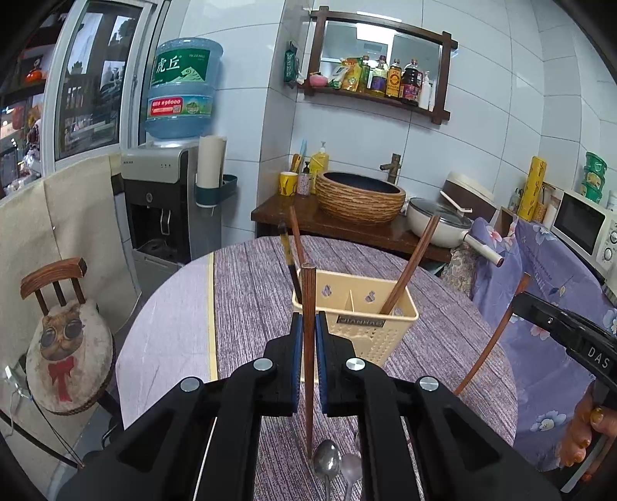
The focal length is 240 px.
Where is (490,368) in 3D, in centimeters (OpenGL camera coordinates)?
(37.6, -22.8, -34.2)

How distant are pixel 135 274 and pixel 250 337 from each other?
0.848 metres

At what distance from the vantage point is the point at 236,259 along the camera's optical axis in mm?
566

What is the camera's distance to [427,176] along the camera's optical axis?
3.587 ft

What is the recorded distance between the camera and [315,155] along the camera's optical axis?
110.4cm

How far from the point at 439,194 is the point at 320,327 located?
130.0cm

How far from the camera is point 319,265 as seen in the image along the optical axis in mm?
596

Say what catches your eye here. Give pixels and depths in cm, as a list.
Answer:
- table (250,309): 42.9 cm
- cream utensil basket (390,328): 24.7 cm
- brown chopstick (308,300): 11.5 cm
- cream utensil holder (356,319): 24.1 cm

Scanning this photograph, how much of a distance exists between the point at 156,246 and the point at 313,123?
3.133 feet

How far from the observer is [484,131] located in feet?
2.903

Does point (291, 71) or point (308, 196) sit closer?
point (291, 71)

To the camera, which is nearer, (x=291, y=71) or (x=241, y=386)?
(x=241, y=386)

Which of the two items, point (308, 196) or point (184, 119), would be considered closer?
point (184, 119)

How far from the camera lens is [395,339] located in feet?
0.851

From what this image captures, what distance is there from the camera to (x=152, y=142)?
0.674 metres

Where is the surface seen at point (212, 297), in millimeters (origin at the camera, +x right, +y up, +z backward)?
(-191, -77, -437)

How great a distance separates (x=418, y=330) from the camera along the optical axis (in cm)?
43.4

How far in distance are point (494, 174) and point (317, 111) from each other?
105.9 cm
